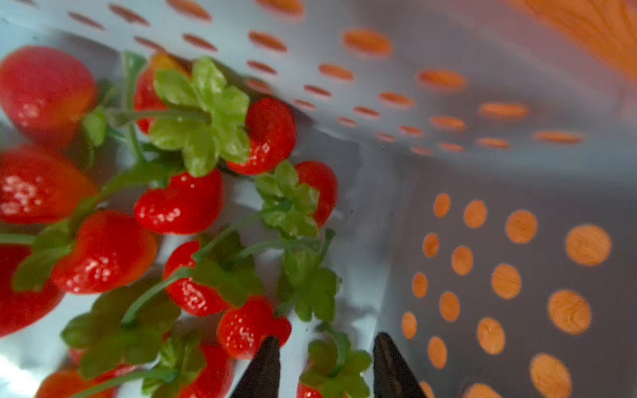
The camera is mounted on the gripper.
Prompt: Tell me the distance from the viewpoint to the spot at pixel (446, 272).
a. 9.7 cm
b. 18.9 cm
Response: a. 9.7 cm

Prompt: Along the viewing direction, how far away is the spot at pixel (547, 305)?
a. 3.3 cm
b. 13.6 cm
c. 6.7 cm
Response: c. 6.7 cm

Prompt: From the viewpoint of this shot, is the spot at pixel (34, 314) under 4 cm away?
a. Yes
b. No
Response: b. No

